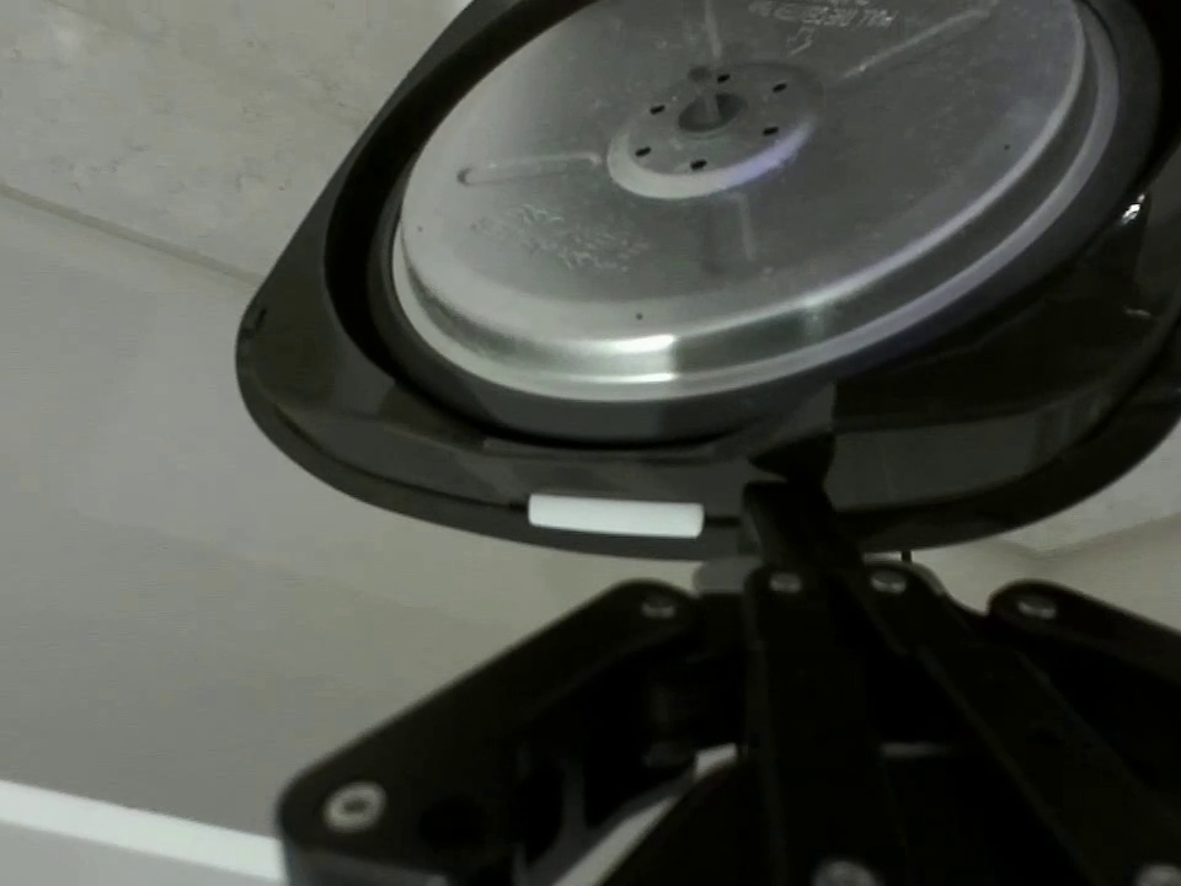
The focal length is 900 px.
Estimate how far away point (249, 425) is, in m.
0.629
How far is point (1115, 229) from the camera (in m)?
0.166
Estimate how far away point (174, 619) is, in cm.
57.6
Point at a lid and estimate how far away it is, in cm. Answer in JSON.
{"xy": [733, 180], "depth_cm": 21.3}
